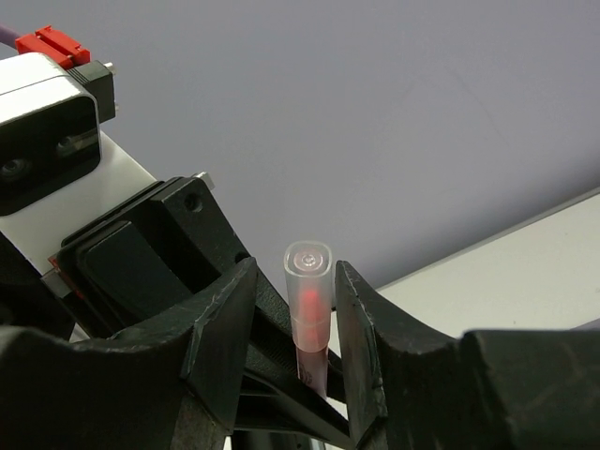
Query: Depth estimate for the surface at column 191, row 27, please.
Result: 42.5 centimetres
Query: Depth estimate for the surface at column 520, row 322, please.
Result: 50.3 centimetres
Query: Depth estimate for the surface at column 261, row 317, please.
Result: 14.7 centimetres
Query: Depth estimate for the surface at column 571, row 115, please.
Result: 57.5 centimetres
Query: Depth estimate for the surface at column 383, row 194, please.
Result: 59.1 centimetres
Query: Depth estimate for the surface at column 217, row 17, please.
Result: 42.3 centimetres
